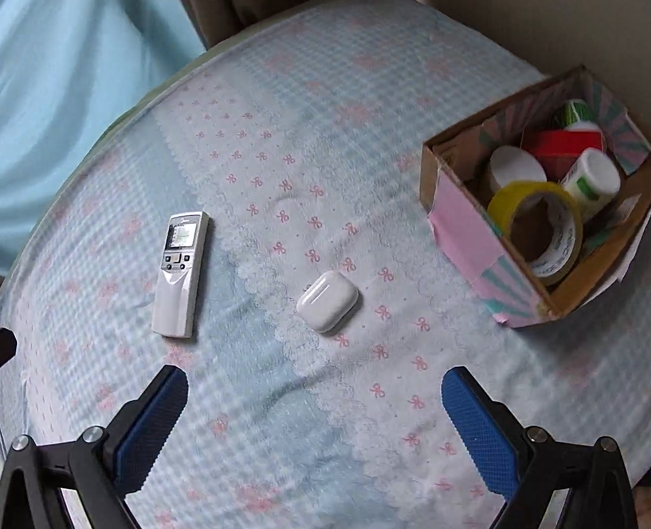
Operator: Distance of pixel (474, 324) from the lens?
A. 26.1 cm
B. 118.8 cm
C. 55.6 cm
D. 253.7 cm
Robot: A
Operator: Pixel (89, 204) — depth?
A. 80.5 cm
B. 150.8 cm
C. 282.6 cm
D. 43.0 cm
Robot: D
Operator: Need depth of pixel (194, 270) from the camera.
A. 32.6 cm
B. 55.6 cm
Robot: A
Operator: Camera-to-pixel (362, 295) range?
A. 19.2 cm
B. 29.2 cm
Robot: B
